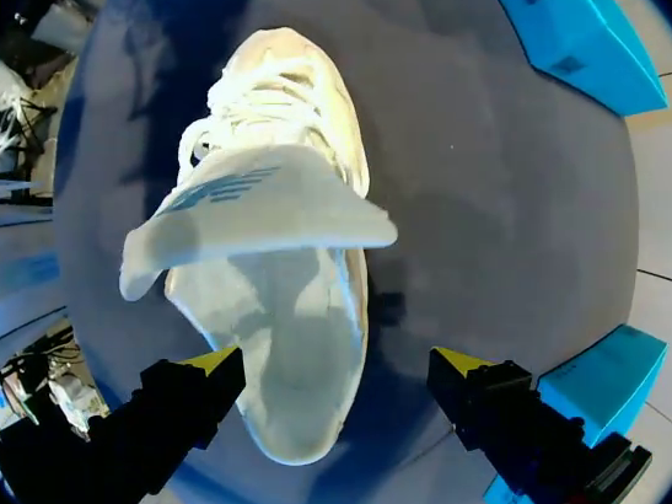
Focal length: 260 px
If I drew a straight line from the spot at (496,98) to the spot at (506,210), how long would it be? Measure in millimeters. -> 120 millimeters
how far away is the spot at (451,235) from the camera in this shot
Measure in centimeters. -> 21.2 centimeters
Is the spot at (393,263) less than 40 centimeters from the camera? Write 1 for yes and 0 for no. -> 1
